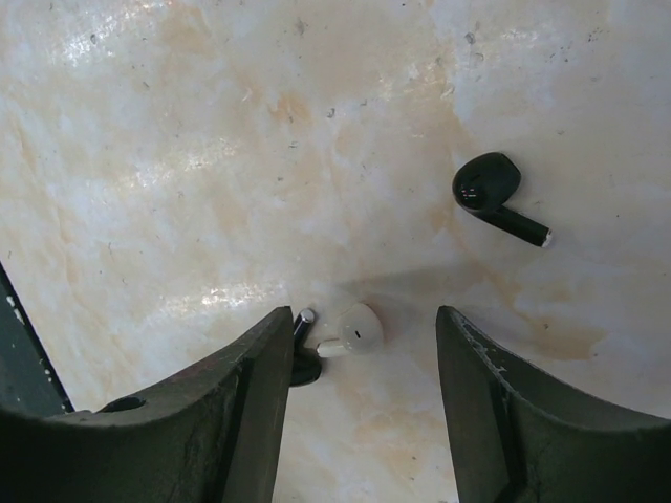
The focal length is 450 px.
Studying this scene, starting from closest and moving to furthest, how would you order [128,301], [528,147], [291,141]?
[528,147] < [291,141] < [128,301]

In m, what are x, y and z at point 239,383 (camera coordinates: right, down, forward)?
(-0.018, 0.025, 0.089)

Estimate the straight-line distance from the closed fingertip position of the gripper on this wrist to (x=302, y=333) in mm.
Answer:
36

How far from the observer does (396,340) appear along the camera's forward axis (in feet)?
0.53

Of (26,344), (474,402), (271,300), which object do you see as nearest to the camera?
(474,402)

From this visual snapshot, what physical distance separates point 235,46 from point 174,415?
0.12 metres

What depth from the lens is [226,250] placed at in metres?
0.18

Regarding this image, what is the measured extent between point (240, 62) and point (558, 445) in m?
0.14

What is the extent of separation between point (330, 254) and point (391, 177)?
0.04m

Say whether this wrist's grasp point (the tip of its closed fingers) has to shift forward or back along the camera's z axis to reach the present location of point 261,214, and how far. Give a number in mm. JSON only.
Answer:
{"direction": "forward", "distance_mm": 22}

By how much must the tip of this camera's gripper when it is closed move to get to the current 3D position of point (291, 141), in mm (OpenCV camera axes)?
(-24, -58, 6)

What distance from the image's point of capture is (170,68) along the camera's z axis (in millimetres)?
168

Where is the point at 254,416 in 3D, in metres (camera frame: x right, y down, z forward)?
(-0.017, 0.035, 0.098)

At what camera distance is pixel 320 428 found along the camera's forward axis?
19.3 centimetres

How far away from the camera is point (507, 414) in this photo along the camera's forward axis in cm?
7.1

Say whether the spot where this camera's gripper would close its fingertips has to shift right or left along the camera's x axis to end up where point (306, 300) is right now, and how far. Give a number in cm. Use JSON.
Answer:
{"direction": "left", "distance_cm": 2.1}

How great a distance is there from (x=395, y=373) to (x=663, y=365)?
0.279ft

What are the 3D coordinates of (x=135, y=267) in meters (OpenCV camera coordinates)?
(-0.090, 0.007, 0.213)

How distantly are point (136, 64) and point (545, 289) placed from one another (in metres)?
0.16

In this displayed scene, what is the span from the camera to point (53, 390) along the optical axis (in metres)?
0.28

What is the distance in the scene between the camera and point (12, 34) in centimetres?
20.0

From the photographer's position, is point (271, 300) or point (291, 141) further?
point (271, 300)

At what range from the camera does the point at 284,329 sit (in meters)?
0.13

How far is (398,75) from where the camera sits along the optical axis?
13.0cm

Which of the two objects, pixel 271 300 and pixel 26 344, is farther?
pixel 26 344

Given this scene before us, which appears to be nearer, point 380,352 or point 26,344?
point 380,352

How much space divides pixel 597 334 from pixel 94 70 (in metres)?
0.20
